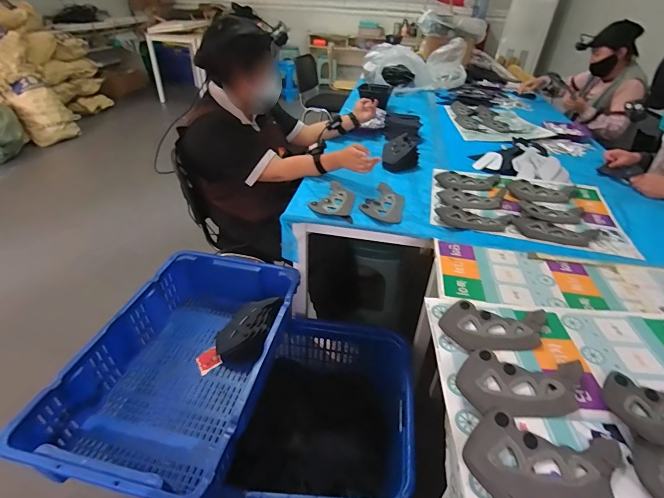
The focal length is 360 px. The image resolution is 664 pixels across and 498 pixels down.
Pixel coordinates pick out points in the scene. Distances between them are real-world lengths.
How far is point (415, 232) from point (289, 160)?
51.7 cm

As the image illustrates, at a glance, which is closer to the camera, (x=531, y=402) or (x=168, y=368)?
(x=531, y=402)

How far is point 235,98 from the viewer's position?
1.327 meters

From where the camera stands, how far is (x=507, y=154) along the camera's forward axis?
139.5cm

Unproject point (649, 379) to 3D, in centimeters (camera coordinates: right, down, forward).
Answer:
(55.2, 22.8, 62.6)

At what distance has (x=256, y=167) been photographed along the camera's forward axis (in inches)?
49.63

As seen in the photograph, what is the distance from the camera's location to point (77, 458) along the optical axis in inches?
27.07

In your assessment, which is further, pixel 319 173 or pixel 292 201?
pixel 319 173

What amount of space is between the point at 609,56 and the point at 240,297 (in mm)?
2400

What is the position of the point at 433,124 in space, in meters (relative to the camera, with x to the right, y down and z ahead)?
(0.513, -0.629, 1.817)

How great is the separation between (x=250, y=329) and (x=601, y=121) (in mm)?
2276

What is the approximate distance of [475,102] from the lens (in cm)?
225.8

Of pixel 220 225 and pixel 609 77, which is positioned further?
pixel 609 77

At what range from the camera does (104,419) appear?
0.899 m

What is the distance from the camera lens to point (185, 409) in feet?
3.075

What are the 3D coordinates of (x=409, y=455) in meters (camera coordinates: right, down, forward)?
(0.190, 0.506, 0.883)

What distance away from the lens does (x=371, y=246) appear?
4.741 ft

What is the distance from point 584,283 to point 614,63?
1909 millimetres

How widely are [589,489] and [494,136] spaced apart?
157.8 centimetres

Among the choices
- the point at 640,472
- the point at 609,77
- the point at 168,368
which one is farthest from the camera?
the point at 609,77

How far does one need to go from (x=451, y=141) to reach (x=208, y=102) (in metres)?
1.050

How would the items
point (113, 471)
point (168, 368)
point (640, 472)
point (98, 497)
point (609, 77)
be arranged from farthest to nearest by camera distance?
point (609, 77), point (98, 497), point (168, 368), point (113, 471), point (640, 472)

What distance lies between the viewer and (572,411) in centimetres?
55.9
